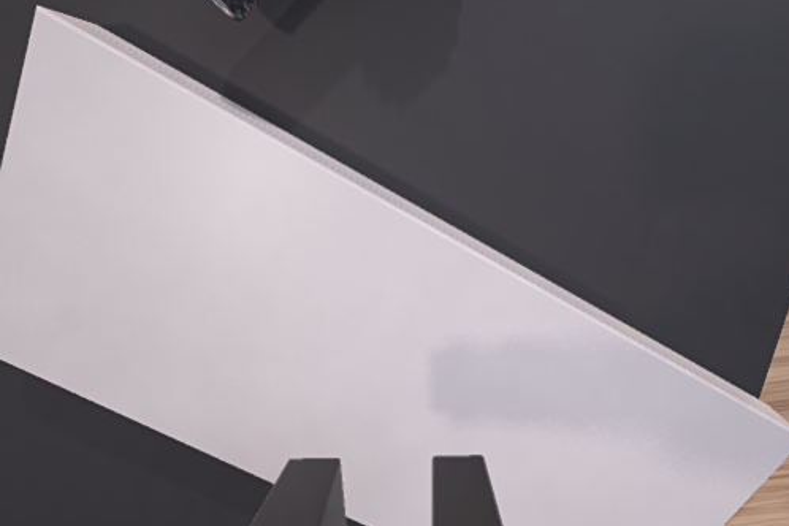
How far is the box at (347, 331) from the end effector fingertips?
1) 128 mm
2) 29 mm
3) 266 mm
4) 61 mm
4
How far is point (251, 323) from the end effector fingertips?
1) 75 mm
2) 48 mm
1
How far is point (723, 121) from the end effector fingertips?
1) 285 mm
2) 139 mm
3) 68 mm
2
How far is point (350, 415) from the end effector fingertips?
1) 31 mm
2) 61 mm
2
